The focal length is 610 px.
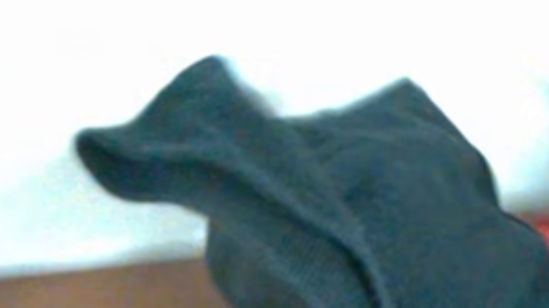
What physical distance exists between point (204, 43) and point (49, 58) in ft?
0.227

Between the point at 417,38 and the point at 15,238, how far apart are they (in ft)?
0.894

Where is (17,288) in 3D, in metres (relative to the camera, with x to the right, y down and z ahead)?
(-0.162, 0.087, 0.433)

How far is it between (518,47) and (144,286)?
0.946 feet

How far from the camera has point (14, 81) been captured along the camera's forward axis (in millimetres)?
311

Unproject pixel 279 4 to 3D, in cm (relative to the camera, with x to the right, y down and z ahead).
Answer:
(0.3, -7.0, 28.9)

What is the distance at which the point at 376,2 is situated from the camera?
0.291 metres

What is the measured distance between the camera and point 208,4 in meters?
0.286

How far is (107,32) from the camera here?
294 mm

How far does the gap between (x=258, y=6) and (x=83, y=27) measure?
0.254 ft

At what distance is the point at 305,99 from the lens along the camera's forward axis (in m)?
0.340

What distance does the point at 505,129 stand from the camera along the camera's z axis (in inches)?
14.90

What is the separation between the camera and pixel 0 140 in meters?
0.341

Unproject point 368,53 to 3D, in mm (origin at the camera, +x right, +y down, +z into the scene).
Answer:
(50, -53, 316)

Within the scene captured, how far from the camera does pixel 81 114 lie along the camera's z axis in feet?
1.089

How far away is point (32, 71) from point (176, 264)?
182 mm

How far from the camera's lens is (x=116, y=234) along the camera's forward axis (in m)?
0.416
